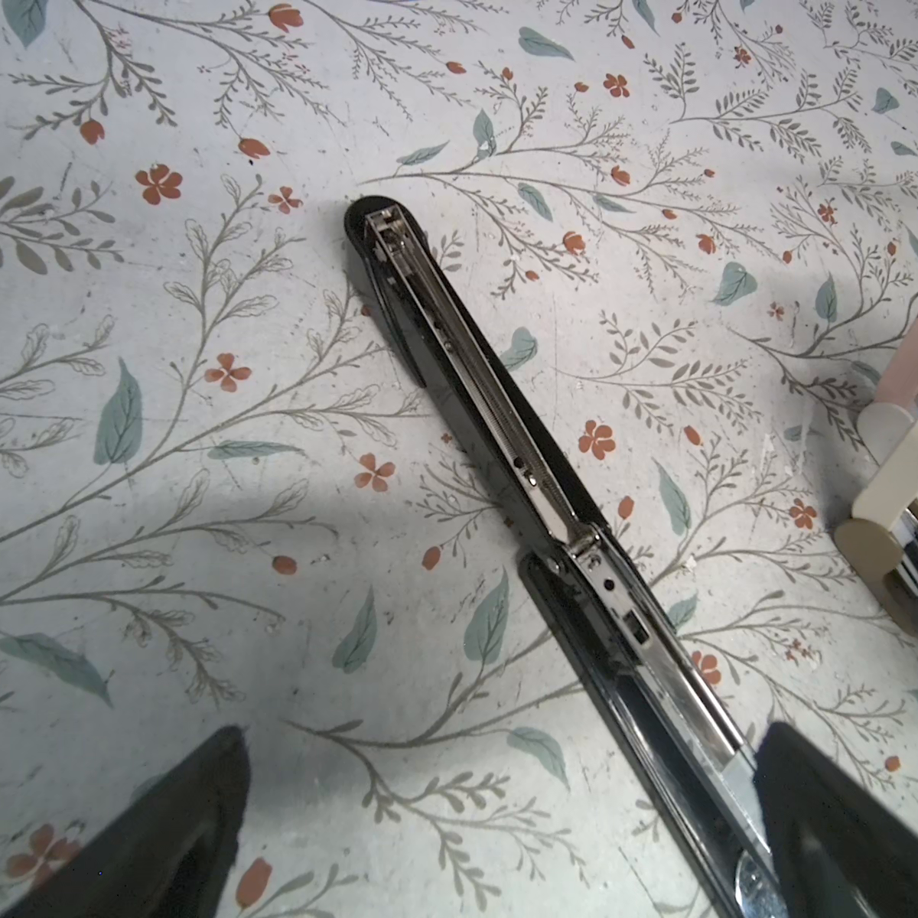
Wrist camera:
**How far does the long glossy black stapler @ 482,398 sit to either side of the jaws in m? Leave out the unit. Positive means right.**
-0.005

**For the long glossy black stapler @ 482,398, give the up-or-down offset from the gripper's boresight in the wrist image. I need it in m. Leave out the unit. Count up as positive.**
+0.023

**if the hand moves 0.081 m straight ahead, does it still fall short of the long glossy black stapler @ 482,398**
yes

